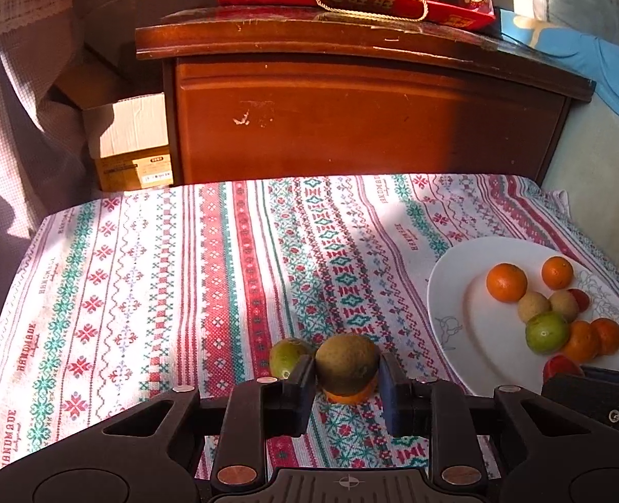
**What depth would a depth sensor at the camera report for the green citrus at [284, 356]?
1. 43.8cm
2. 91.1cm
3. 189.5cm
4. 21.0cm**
4

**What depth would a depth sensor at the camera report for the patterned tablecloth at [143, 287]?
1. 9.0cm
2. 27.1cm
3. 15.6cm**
2

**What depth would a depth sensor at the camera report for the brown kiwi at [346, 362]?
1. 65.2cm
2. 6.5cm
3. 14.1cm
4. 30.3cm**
3

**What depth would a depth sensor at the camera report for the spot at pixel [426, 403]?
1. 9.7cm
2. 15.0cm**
1

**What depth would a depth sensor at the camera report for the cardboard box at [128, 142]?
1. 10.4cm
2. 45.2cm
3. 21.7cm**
2

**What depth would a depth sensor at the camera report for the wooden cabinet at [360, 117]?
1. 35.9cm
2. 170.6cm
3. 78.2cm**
1

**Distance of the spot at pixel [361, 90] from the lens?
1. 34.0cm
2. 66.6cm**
1

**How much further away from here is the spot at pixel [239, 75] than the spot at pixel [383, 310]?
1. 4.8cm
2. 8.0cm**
1

